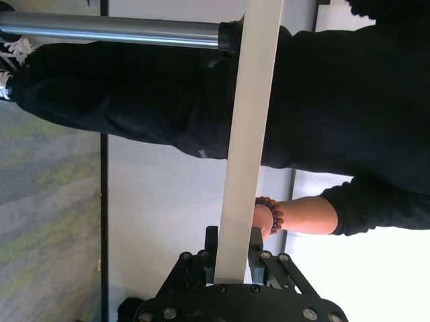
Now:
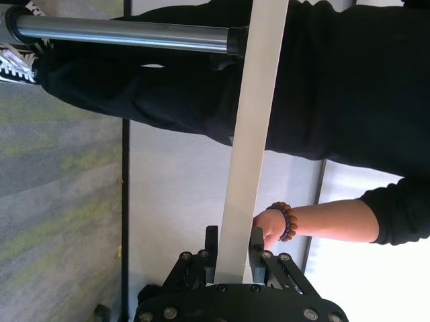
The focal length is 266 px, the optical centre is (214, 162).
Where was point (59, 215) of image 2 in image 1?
[35, 230]
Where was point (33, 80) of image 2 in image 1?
[7, 98]
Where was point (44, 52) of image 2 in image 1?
[19, 71]
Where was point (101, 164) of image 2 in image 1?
[78, 177]
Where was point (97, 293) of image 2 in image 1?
[75, 309]
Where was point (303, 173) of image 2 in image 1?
[275, 182]
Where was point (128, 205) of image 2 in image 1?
[107, 218]
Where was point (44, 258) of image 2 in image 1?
[18, 274]
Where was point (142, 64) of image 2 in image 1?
[115, 83]
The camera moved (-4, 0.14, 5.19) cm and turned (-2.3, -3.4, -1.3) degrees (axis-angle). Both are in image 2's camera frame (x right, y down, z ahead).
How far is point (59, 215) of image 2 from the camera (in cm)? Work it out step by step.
Same point in image 1: (35, 230)
Lens distortion: small
Without the rotation = (35, 230) rotated by (2.3, 3.4, 1.3) degrees = (57, 213)
Disparity in x = 57 − 59 = -2 px, too small to triangulate
Depth ≈ 105.2 cm
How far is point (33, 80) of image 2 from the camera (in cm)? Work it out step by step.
Same point in image 1: (7, 98)
Lens distortion: small
Without the rotation = (7, 98) rotated by (2.3, 3.4, 1.3) degrees = (31, 85)
Disparity in y = 85 − 80 = 5 px, too small to triangulate
Depth ≈ 81.3 cm
